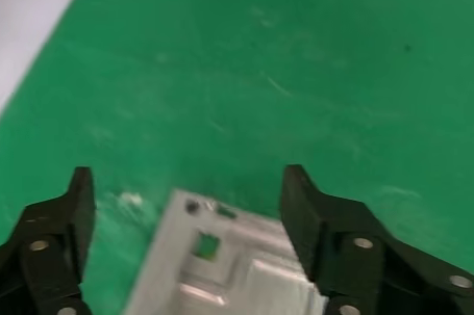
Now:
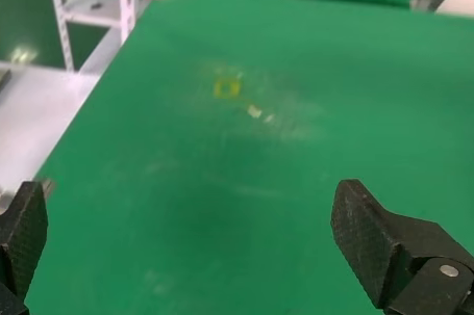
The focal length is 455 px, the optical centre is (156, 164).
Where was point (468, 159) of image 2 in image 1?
out of view
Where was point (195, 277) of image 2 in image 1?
[306, 14]
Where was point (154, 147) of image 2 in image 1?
out of view
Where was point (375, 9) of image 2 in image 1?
out of view
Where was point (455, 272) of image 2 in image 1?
on the gripper
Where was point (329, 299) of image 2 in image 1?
[459, 35]
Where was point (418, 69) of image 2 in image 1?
out of view
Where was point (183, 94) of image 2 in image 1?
out of view
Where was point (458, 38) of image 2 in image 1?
out of view
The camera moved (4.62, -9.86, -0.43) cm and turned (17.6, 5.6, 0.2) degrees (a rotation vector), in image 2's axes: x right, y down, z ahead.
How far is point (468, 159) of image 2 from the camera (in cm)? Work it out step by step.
Same point in image 1: out of view, so can't triangulate
Estimated depth ≈ 48.2 cm
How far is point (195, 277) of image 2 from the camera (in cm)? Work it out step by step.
Same point in image 1: (306, 14)
Lens distortion: small
Corrected for the turn = (306, 14) rotated by (-17.6, -5.6, -0.2) degrees = (251, 160)
Parallax in y = 160 - 277 = -117 px
Pixels from centre = 160 - 164 = -4 px
Depth = (focal length · move down - pixels from centre · move ahead) / parallax = (455 · (-9.86) - (-4) · (-0.43)) / (-117) = (-4486.3 - 1.72) / (-117) = -4488.02 / (-117) = 38.4 cm
